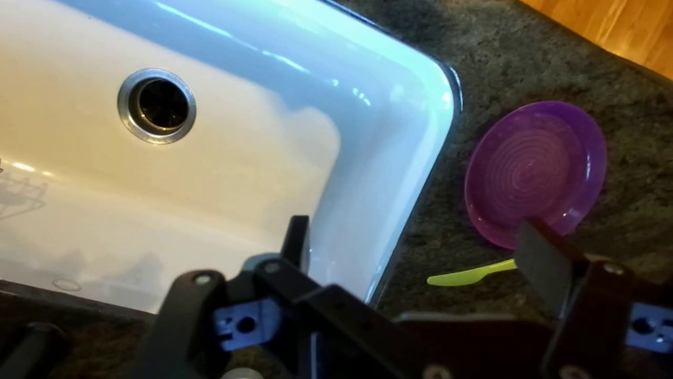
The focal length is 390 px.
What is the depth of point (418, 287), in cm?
50.5
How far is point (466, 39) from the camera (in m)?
0.42
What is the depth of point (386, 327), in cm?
8.4
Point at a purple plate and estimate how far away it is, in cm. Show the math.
Position in the image: (536, 169)
Edges: (465, 192), (606, 152)
Span in the image = √((606 − 465)² + (192 − 152)²) = 147 px
Real span ≈ 18.4 cm
Depth = focal length × real span ÷ span in the image = 390 × 18.4 ÷ 147 = 48.8 cm
